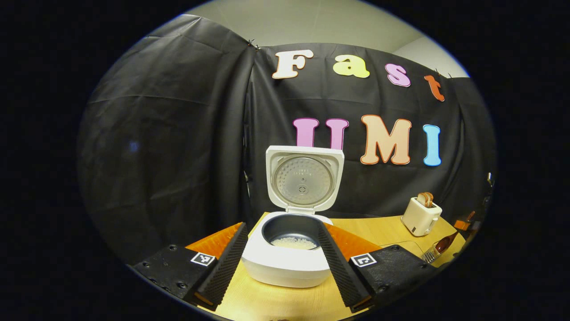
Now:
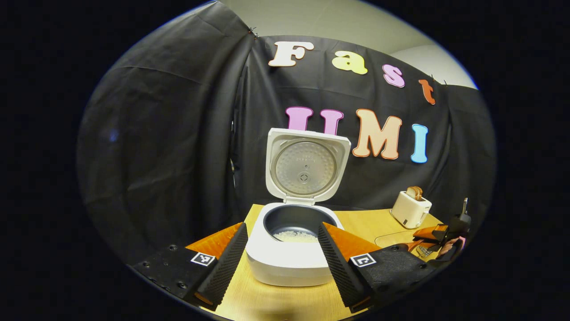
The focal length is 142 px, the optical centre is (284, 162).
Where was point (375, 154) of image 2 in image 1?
[384, 160]
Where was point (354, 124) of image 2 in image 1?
[361, 131]
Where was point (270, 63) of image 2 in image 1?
[273, 76]
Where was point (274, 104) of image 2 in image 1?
[281, 117]
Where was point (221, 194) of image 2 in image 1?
[235, 202]
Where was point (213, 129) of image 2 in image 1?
[225, 145]
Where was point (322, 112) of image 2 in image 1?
[328, 122]
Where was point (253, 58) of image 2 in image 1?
[257, 71]
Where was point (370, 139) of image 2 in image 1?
[378, 145]
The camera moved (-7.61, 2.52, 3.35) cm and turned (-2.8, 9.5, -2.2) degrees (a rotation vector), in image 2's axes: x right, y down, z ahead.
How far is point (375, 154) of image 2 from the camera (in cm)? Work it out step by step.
Match in image 1: (384, 160)
Lens distortion: too large to triangulate
Depth ≈ 68.2 cm
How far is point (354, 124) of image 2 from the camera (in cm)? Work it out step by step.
Match in image 1: (361, 131)
Lens distortion: too large to triangulate
Depth ≈ 65.8 cm
